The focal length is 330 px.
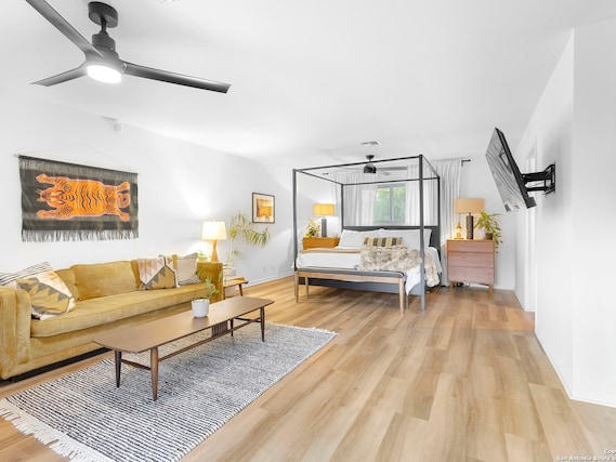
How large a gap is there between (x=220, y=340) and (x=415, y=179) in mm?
4672

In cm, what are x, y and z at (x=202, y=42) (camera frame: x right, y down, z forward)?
(-73, -130, 229)

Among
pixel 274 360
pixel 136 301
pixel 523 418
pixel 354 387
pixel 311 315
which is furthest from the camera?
pixel 311 315

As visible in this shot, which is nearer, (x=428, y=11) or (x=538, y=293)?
(x=428, y=11)

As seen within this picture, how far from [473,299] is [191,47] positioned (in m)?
4.82

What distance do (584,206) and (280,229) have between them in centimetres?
556

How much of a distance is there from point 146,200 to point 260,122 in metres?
1.84

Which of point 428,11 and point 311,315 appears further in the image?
point 311,315

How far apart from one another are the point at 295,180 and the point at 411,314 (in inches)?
97.4

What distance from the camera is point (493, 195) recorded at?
595 cm

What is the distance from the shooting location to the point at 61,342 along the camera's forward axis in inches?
105

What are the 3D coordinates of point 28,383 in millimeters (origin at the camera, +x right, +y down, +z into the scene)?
(-2071, 1131, 2429)

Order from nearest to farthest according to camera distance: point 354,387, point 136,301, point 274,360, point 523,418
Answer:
point 523,418, point 354,387, point 274,360, point 136,301

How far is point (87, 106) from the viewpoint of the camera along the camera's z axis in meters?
3.50

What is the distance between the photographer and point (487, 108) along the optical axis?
3628 mm

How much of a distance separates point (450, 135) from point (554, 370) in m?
3.22

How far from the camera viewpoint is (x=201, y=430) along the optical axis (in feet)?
6.04

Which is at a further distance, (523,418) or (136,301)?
(136,301)

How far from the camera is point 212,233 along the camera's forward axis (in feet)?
16.1

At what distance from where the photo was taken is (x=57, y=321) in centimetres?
262

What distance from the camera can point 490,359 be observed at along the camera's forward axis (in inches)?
110

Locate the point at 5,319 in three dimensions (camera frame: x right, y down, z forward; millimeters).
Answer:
(-2173, 638, 2356)

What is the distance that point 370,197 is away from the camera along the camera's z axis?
719 cm
